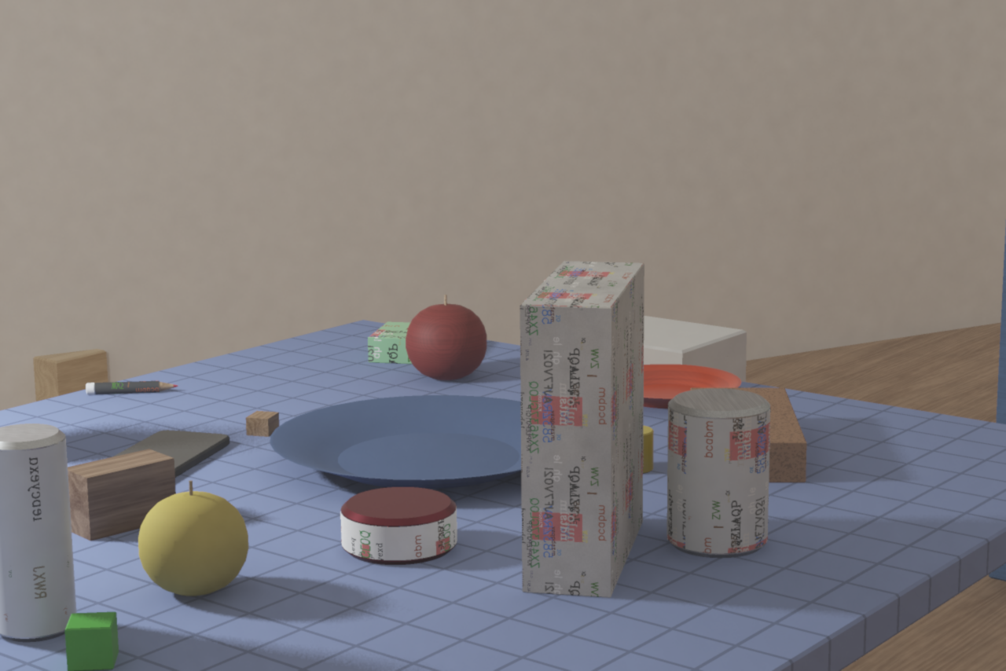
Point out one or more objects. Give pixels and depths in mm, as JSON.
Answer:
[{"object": "can", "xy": [34, 533], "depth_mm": 1191}]

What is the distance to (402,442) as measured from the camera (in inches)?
64.90

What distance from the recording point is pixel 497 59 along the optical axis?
4.42 m

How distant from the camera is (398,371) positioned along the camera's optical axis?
1929mm

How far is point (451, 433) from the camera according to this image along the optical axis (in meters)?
1.68

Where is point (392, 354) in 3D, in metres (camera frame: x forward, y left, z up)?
(1.960, 0.116, -0.020)

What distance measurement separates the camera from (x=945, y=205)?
5.20m

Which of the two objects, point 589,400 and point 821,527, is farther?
point 821,527

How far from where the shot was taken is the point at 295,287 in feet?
14.01

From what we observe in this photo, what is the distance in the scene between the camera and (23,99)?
3888 millimetres

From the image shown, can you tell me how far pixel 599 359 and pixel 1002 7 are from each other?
13.918 feet

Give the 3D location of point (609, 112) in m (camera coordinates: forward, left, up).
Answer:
(4.601, -0.262, 0.548)

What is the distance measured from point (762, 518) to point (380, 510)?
278 mm

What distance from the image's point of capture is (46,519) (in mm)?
1193

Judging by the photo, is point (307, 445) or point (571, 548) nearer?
point (571, 548)

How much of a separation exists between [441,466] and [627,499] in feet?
0.89

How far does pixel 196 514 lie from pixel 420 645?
185 mm

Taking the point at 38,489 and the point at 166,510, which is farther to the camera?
the point at 166,510
